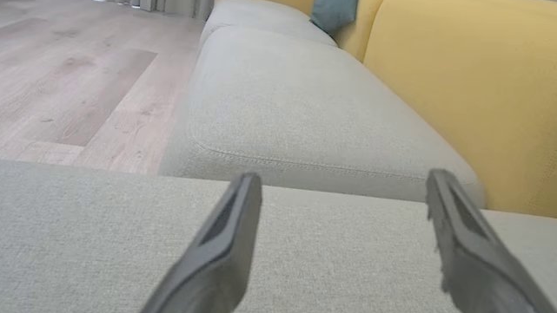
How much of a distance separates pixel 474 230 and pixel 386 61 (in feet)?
4.710

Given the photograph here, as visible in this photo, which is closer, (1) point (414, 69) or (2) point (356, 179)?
(2) point (356, 179)

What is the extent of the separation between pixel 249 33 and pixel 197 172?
896mm

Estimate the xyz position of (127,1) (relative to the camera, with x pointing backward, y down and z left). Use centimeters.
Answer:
(-356.9, -125.2, 119.9)

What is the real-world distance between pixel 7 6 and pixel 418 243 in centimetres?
297.1

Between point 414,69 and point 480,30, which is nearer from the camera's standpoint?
point 480,30

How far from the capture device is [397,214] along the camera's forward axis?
488 mm

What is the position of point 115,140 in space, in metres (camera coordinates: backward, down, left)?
(-1.360, -0.048, 0.486)

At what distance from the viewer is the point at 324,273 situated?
0.357m

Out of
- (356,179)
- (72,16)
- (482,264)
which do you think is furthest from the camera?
(72,16)

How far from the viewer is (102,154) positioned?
49.89 inches

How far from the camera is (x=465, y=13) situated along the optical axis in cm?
100.2

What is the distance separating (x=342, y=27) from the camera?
191.5 cm

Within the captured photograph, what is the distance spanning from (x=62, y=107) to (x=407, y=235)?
1395 mm

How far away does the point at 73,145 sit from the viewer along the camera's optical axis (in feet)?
4.215

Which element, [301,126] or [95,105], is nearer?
[301,126]

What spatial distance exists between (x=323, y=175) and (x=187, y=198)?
0.914ft

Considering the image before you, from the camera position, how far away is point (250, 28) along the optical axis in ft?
5.098

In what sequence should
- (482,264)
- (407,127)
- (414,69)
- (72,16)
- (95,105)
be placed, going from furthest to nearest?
(72,16)
(95,105)
(414,69)
(407,127)
(482,264)

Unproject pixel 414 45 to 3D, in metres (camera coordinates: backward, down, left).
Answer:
(-1.232, -0.336, -0.408)

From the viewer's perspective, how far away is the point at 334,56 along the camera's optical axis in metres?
1.400

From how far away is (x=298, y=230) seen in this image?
16.38 inches

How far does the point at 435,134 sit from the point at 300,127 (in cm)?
35.9
